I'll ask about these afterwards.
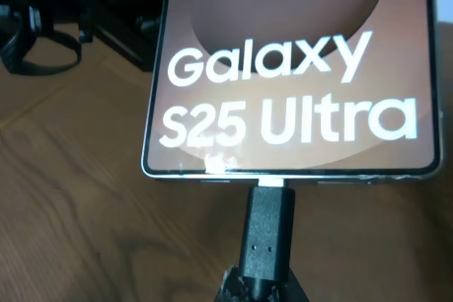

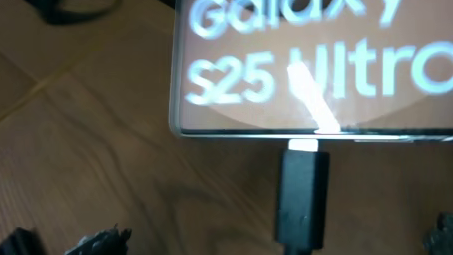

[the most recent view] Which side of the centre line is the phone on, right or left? Right
